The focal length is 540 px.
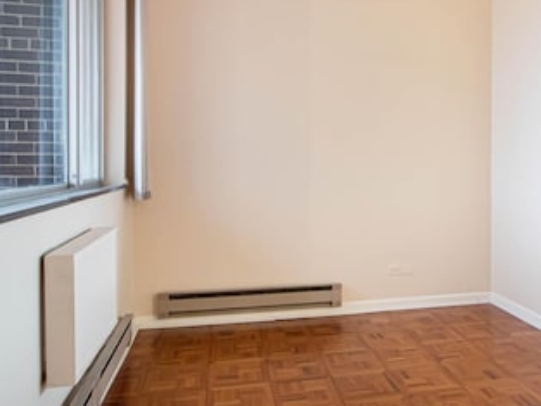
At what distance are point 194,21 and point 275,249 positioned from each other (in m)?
1.75

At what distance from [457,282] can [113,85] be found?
2946 millimetres

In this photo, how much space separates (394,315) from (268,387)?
4.86 ft

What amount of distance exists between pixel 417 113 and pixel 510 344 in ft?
6.04

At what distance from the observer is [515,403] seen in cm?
255

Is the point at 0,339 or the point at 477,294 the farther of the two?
the point at 477,294

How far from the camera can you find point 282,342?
361cm

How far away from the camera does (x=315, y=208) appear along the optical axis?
13.4ft

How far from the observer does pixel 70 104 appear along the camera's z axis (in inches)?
120

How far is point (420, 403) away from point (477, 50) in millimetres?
2828

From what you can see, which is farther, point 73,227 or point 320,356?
point 320,356

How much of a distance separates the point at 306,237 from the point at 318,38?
1505mm

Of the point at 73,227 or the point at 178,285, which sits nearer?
the point at 73,227

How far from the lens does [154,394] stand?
2.94 metres

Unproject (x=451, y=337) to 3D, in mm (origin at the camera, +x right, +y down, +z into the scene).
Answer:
(1224, 901, 3513)

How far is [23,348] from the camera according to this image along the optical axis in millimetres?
1965

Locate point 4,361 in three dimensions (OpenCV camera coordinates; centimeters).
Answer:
(-78, 47, 180)

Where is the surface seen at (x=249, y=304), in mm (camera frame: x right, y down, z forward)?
(-122, 731, 4038)

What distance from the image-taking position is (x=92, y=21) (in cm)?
335

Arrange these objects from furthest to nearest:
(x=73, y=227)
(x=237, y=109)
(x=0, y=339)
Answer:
1. (x=237, y=109)
2. (x=73, y=227)
3. (x=0, y=339)

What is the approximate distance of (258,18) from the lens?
3.92 meters

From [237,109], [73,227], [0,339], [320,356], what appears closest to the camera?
[0,339]

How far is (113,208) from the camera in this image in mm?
3356
